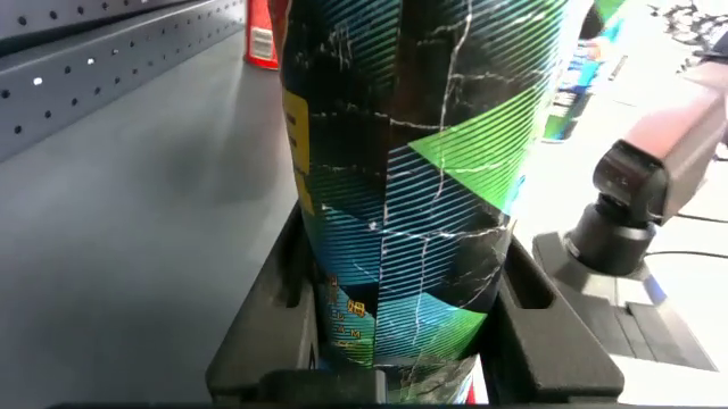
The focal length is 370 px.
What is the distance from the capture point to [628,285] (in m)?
0.379

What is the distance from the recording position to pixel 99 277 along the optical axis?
7.58 inches

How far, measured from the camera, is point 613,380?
0.208 feet

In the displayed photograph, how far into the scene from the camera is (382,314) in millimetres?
77

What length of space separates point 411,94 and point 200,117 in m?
0.338

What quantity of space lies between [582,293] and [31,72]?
1.609ft

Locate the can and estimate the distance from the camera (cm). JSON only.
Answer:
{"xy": [397, 216], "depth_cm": 6.5}

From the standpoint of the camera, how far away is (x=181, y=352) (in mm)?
171

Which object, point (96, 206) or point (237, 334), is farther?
point (96, 206)

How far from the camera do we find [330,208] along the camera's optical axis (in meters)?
0.069

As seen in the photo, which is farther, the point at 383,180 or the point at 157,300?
the point at 157,300

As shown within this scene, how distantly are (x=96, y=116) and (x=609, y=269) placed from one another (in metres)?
0.512

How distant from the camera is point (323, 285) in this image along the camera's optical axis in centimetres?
8.0

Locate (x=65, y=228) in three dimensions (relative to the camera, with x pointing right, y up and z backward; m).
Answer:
(-0.173, -0.010, -0.212)

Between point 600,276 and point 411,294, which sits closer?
point 411,294

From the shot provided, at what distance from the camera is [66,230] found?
21.2cm

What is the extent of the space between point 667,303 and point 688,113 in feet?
0.622

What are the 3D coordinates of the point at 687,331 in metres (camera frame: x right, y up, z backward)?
(0.308, -0.113, -0.346)
